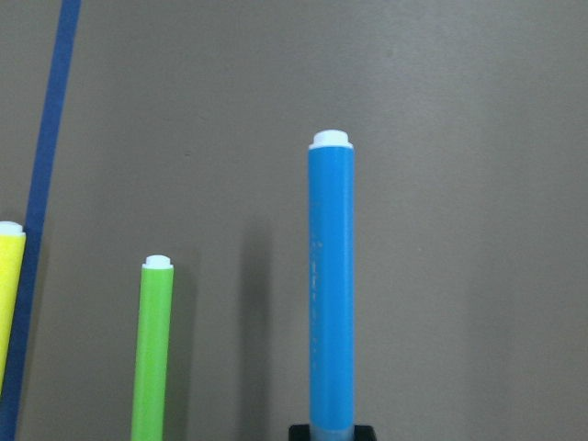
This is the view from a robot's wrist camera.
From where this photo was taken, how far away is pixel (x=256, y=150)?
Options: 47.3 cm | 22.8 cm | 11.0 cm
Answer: 22.8 cm
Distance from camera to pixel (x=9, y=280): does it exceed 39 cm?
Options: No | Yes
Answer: No
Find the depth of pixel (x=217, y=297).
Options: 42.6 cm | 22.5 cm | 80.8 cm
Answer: 22.5 cm
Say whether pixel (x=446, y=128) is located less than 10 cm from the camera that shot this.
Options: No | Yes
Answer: No
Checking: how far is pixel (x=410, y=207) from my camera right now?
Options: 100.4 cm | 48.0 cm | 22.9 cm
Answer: 22.9 cm
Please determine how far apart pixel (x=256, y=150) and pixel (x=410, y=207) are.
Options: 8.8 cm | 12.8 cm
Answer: 8.8 cm
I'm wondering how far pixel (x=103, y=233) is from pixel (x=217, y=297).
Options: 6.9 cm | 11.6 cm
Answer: 6.9 cm
